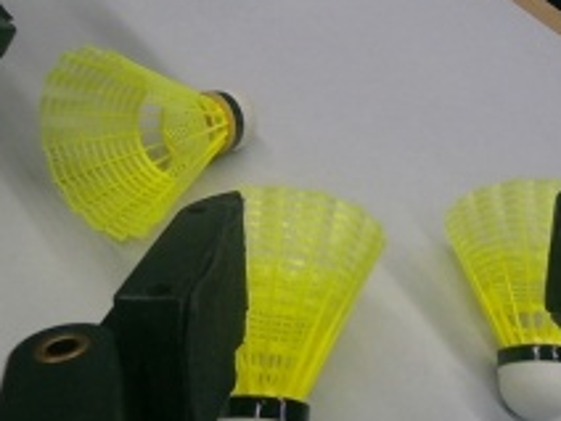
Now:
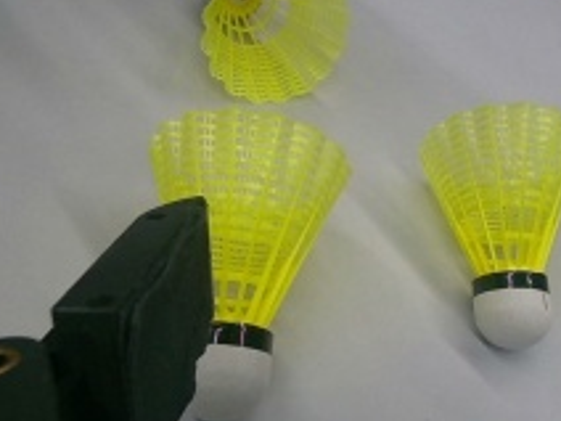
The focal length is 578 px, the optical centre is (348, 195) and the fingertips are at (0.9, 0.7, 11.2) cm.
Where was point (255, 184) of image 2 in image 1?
[299, 260]
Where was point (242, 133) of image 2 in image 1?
[287, 210]
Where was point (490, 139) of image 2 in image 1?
[518, 212]
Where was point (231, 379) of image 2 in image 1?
out of view
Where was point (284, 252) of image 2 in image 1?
[323, 326]
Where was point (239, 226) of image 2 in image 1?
[282, 300]
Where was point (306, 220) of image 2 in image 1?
[344, 294]
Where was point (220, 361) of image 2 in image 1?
out of view
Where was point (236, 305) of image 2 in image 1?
[278, 377]
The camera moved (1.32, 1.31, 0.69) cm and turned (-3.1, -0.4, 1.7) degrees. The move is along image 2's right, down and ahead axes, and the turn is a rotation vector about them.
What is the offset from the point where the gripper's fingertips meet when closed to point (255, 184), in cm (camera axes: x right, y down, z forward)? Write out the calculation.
Same point in image 1: (299, 260)
Lens distortion: small
With the camera's turn undone = (299, 260) rotated by (3.1, 0.4, -1.7) degrees = (305, 230)
Parallax in x = 305 − 255 = 50 px
Pixels from centre = 305 − 348 = -43 px
Depth = (focal length × move right − pixels from centre × move ahead) / parallax = (578 × 1.32 − (-43) × 0.69) / 50 = (762.96 − (-29.67)) / 50 = 792.63 / 50 = 15.9 cm
Right of the camera = (x − centre x) × depth / focal length = (255 − 348) × 15.9 / 578 = -2.6 cm
Down from the camera = (y − centre y) × depth / focal length = (184 − 195) × 15.9 / 578 = -0.3 cm
Offset = (right, down, depth) − fingertips = (-2.6, -0.3, 15.9) − (0.9, 0.7, 11.2) = (-3.5, -1.0, 4.7) cm
Between the fingers? no
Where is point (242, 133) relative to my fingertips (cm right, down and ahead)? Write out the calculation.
Same point in image 1: (287, 210)
Lens distortion: small
With the camera's turn undone = (287, 210) rotated by (3.1, 0.4, -1.7) degrees = (291, 180)
Parallax in x = 291 − 242 = 49 px
Pixels from centre = 291 − 348 = -57 px
Depth = (focal length × move right − pixels from centre × move ahead) / parallax = (578 × 1.32 − (-57) × 0.69) / 49 = (762.96 − (-39.33)) / 49 = 802.29 / 49 = 16.4 cm
Right of the camera = (x − centre x) × depth / focal length = (242 − 348) × 16.4 / 578 = -3.0 cm
Down from the camera = (y − centre y) × depth / focal length = (133 − 195) × 16.4 / 578 = -1.8 cm
Offset = (right, down, depth) − fingertips = (-3.0, -1.8, 16.4) − (0.9, 0.7, 11.2) = (-3.9, -2.5, 5.2) cm
Between the fingers? no
